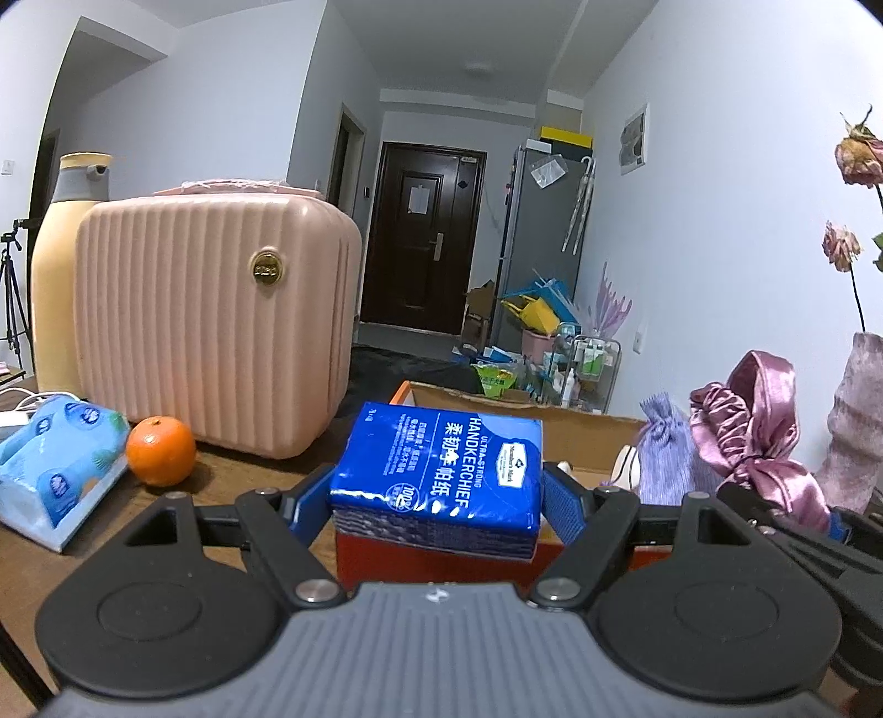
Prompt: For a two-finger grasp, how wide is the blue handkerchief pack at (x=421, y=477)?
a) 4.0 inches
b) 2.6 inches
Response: b)

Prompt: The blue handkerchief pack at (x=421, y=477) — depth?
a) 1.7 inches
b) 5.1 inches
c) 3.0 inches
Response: b)

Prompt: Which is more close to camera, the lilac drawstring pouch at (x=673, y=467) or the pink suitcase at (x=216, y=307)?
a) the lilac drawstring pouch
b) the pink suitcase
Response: a)

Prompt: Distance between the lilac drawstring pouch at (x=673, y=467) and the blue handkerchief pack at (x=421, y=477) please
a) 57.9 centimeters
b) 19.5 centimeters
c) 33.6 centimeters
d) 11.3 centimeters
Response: b)

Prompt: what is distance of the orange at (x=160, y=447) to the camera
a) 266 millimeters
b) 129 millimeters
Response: a)

